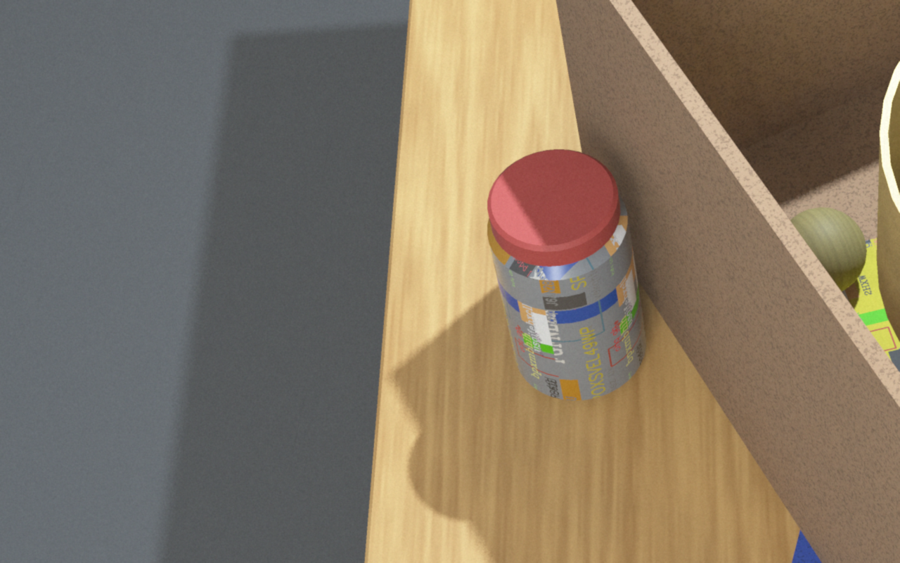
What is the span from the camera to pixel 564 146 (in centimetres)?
129.0

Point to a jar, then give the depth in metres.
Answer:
(567,274), 1.106 metres

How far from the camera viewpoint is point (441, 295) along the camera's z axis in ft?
4.08

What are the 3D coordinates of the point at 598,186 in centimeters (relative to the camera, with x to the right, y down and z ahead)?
(6.8, -4.3, 111.0)

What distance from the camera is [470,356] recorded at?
121.6cm

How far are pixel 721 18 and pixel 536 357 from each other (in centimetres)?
18.9

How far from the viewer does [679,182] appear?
41.93 inches

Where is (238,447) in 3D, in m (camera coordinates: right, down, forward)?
(-0.187, 0.146, 2.151)

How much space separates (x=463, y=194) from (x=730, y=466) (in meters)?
0.22

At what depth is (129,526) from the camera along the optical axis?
83.35 inches

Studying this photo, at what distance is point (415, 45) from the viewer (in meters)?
1.35

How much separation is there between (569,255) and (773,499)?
15.6 centimetres

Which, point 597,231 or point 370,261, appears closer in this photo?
point 597,231

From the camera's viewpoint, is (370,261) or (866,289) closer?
(866,289)

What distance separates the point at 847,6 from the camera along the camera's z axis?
1.22 metres

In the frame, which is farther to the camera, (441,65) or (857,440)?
(441,65)

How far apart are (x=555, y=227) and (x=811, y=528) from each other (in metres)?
0.18

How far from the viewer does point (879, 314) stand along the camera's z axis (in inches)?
46.12
